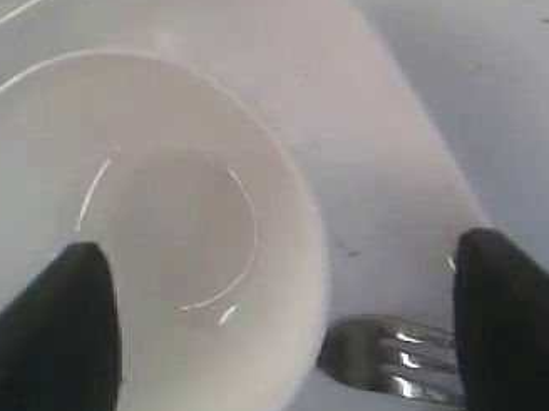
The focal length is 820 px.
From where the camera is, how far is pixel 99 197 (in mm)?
275

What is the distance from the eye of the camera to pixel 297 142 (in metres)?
0.262

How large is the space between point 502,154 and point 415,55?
0.130ft

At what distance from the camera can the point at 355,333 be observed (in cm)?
26.0

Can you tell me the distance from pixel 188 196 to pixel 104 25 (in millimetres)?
66

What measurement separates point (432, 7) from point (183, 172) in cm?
9.5

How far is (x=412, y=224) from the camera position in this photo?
10.03 inches

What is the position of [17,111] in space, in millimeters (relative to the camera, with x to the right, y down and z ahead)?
(-87, -32, 277)

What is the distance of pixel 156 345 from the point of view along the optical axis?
0.895 ft

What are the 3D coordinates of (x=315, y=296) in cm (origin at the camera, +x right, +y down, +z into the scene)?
(1.3, 2.8, 26.2)

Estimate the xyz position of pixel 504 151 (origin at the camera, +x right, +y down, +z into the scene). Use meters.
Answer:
(0.068, -0.016, 0.246)

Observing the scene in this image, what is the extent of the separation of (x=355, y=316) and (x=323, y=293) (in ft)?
0.040

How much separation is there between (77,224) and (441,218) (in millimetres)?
119

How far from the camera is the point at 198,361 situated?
0.270 meters

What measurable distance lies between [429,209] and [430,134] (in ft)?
0.075

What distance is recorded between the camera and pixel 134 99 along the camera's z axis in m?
0.270

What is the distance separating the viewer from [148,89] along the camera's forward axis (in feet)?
0.882

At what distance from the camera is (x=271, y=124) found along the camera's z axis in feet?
0.865
